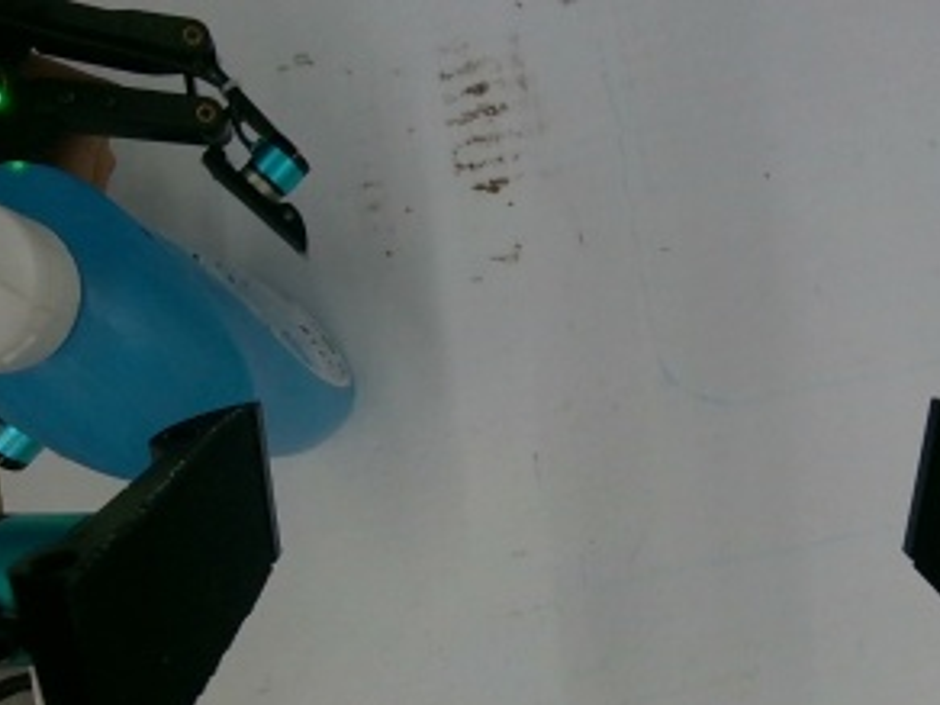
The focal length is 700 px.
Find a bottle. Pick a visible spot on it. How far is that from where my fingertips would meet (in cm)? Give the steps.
Where the fingertips would meet: at (569, 426), depth ≈ 11.2 cm
Bottle: at (101, 333), depth ≈ 14.5 cm
Forward = object depth - fingertip depth = 14.5 - 11.2 = 3.3 cm
Right of the fingertips ≈ -9.5 cm
Down from the fingertips ≈ -1.7 cm
Distance = sqrt(forward^2 + right^2 + down^2) = sqrt(3.3^2 + (-9.5)^2 + (-1.7)^2) = 10.2 cm
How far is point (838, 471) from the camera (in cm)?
32.8
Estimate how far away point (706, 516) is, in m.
0.33
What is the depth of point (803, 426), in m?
0.33
